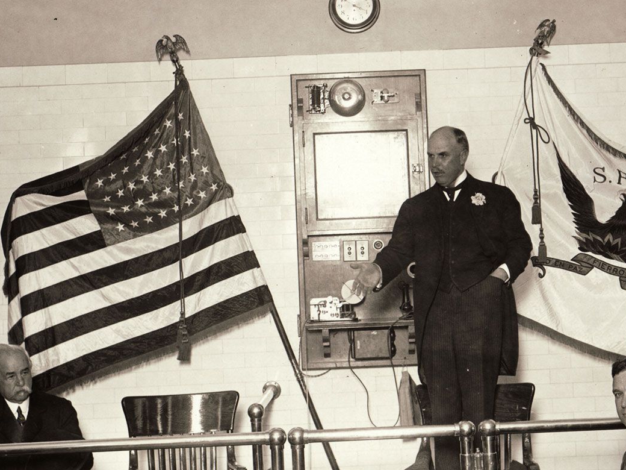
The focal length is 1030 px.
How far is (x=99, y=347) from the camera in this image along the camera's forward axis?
592 centimetres

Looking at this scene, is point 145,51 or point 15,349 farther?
point 145,51

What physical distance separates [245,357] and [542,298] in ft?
6.01

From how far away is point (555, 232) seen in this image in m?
5.99

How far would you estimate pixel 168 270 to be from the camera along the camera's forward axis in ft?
19.7

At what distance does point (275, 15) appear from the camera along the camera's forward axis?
21.3 ft

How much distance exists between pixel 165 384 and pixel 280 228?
118 cm

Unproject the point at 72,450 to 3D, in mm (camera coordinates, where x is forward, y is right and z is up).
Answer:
(3861, -888, -797)

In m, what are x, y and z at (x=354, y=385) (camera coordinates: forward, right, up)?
(6.29, 0.26, -0.92)

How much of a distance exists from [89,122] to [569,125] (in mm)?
2930

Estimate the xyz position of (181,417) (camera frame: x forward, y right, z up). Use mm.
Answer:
(5386, -680, -948)

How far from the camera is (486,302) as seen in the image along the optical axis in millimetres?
5276

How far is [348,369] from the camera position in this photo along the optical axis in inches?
248

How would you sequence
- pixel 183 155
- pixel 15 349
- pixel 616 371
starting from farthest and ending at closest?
pixel 183 155
pixel 15 349
pixel 616 371

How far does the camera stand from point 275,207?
21.0 ft

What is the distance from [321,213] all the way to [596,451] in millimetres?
2232

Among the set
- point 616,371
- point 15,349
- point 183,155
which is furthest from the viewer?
point 183,155

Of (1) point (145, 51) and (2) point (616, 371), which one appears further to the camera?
(1) point (145, 51)

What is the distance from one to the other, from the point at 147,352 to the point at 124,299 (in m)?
0.37

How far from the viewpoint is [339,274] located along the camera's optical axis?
634 cm

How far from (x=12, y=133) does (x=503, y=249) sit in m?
3.13

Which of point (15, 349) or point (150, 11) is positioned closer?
point (15, 349)

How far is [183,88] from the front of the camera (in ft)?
20.8
